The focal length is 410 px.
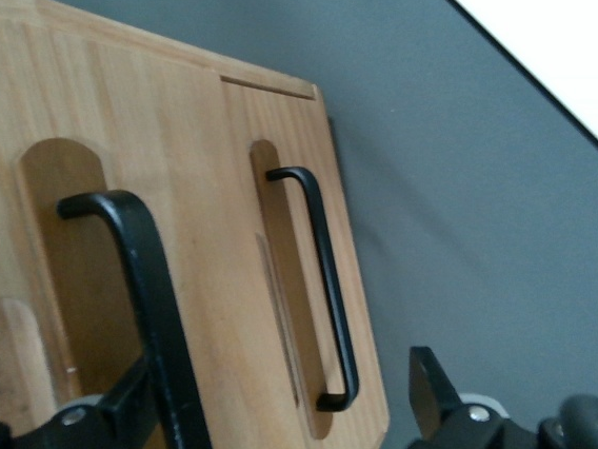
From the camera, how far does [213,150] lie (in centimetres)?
21.8

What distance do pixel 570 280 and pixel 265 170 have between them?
0.257 metres

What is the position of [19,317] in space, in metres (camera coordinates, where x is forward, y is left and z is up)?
(0.122, 0.083, -0.028)

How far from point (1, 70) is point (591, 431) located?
0.186 m

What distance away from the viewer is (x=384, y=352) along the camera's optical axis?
1.345 ft

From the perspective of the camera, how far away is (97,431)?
9.9 cm

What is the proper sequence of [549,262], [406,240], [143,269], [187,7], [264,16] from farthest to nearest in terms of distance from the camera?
1. [187,7]
2. [264,16]
3. [406,240]
4. [549,262]
5. [143,269]

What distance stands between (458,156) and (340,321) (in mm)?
178

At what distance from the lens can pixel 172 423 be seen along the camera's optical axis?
123mm

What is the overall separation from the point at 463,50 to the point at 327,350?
26.3 centimetres

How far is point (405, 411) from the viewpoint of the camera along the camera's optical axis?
0.410 m

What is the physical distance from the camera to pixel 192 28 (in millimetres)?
450

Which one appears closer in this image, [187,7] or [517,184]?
[517,184]

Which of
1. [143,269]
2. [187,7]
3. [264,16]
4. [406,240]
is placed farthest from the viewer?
[187,7]

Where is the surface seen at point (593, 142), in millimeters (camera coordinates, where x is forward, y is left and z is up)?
(294, -221, 61)

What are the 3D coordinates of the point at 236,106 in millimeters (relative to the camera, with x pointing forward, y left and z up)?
(248, 38, 72)

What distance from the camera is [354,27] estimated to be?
1.195 feet

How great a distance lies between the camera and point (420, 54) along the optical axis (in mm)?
341

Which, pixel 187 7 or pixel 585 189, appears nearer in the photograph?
pixel 585 189

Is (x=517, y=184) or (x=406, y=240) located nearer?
(x=517, y=184)

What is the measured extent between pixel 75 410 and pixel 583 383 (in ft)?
1.226

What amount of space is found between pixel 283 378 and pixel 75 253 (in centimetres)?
14.9

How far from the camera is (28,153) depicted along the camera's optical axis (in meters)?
0.130
